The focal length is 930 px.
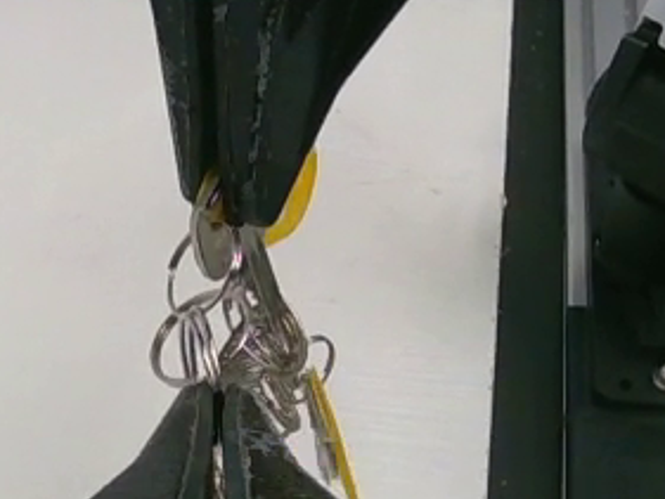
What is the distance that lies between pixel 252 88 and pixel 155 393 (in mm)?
369

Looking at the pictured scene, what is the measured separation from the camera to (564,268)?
544mm

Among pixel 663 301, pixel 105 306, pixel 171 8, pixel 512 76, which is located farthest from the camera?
pixel 512 76

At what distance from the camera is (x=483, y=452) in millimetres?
465

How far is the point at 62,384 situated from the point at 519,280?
0.263 metres

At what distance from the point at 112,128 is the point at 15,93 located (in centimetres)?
9.2

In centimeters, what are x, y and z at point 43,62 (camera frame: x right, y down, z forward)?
(-21.9, -14.2, 69.1)

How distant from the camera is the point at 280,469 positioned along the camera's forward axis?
0.106m

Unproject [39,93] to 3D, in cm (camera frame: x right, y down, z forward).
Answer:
(-21.5, -11.4, 66.7)

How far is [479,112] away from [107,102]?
0.257 meters

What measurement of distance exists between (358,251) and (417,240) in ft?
0.118

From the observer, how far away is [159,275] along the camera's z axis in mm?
547

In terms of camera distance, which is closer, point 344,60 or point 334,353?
point 344,60

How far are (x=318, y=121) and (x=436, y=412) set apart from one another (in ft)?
1.104

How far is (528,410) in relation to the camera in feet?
1.596

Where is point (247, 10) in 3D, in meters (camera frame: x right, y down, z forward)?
(-0.013, -0.035, 0.139)

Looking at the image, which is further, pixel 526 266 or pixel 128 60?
pixel 128 60

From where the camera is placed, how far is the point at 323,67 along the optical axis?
161mm

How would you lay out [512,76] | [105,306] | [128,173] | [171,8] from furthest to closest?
[512,76]
[128,173]
[105,306]
[171,8]

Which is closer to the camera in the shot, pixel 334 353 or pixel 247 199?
pixel 247 199

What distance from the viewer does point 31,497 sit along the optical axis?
0.450 metres

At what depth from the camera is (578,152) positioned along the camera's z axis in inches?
23.71

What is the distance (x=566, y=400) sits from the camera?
48.2cm
